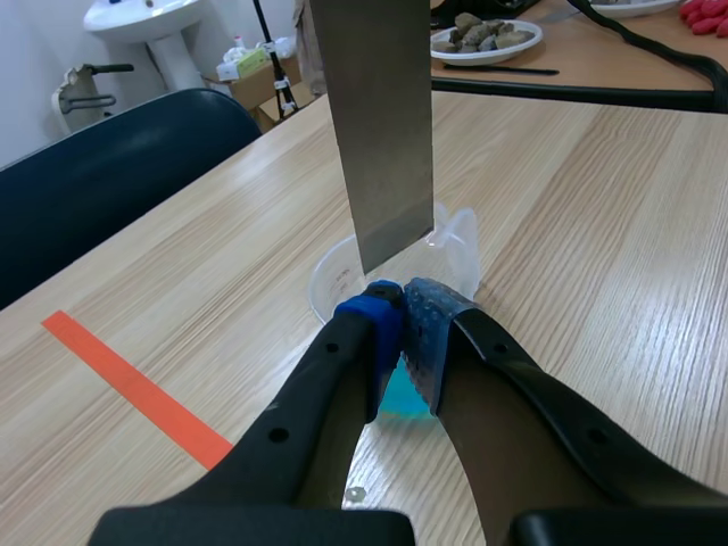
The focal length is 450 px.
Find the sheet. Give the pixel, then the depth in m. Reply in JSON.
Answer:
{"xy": [375, 125], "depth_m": 0.162}

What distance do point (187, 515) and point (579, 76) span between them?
67.4 cm

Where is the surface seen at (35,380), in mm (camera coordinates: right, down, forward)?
(-273, 81, 365)

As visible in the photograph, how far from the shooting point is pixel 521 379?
70mm

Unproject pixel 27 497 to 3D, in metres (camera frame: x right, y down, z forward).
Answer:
(-0.220, 0.140, 0.288)

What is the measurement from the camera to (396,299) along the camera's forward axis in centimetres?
9.7

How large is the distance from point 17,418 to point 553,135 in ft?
1.850

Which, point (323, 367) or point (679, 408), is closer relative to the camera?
point (323, 367)

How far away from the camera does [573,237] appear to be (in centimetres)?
36.8

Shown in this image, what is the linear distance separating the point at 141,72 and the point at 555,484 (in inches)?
103.04

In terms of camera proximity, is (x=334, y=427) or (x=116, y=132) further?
(x=116, y=132)

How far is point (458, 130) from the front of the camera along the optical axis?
0.540 m

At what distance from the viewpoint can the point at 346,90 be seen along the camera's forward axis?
0.145 m

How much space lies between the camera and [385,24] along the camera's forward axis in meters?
0.140

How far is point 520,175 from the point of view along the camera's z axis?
17.55 inches

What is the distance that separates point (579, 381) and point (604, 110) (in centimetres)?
37.8

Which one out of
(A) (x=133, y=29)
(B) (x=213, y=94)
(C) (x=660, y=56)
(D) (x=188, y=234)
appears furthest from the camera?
(A) (x=133, y=29)

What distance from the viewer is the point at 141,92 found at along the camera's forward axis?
2.196 meters
